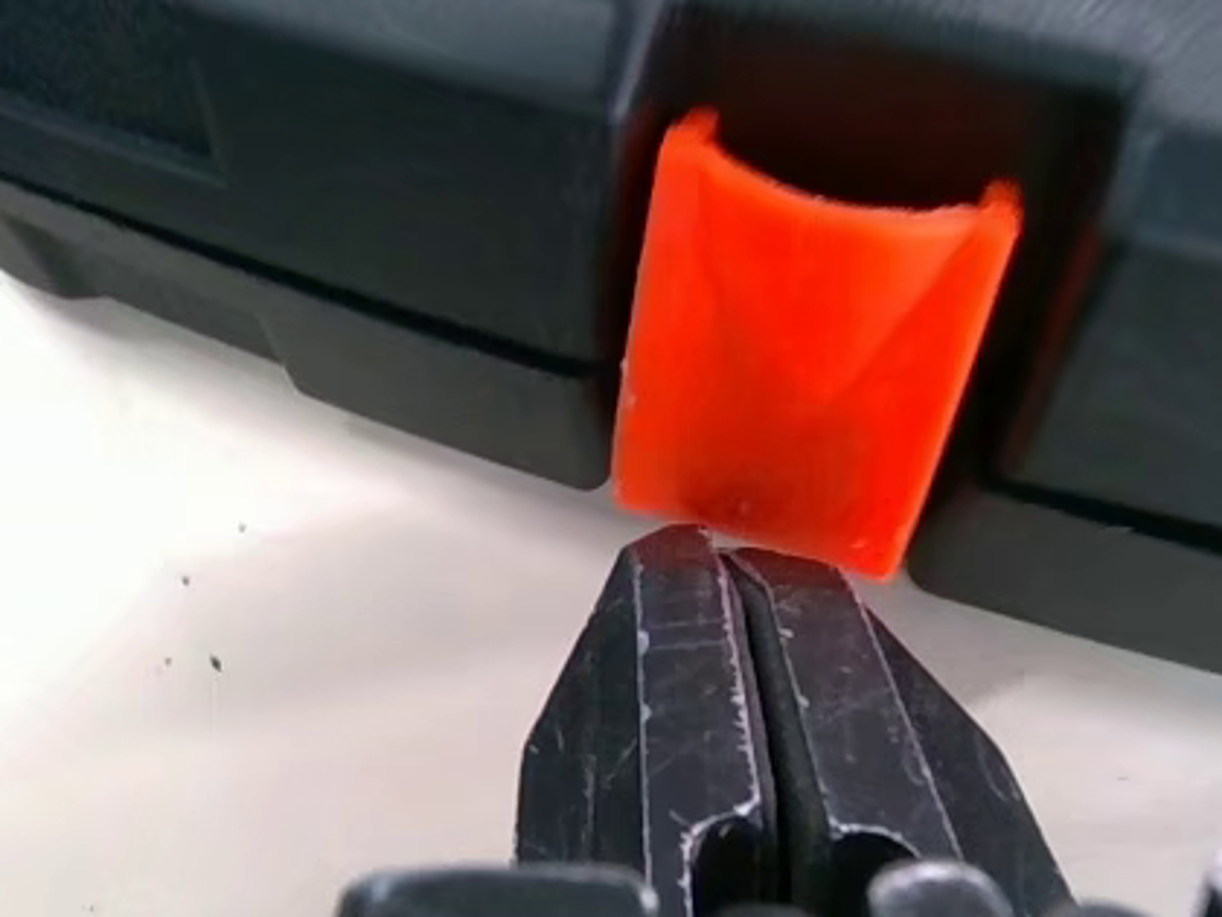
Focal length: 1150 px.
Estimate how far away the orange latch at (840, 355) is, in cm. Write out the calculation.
True size ~ 2.6 cm
Endpoints: (633, 306), (967, 386)
Apparent size = sqrt((967 - 633)**2 + (386 - 306)**2) = 343 px
Depth = focal length * true size / apparent size = 1150 * 2.6 / 343 = 8.7 cm
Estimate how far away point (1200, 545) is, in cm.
9.6
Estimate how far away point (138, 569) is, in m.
0.13
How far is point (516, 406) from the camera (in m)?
0.12
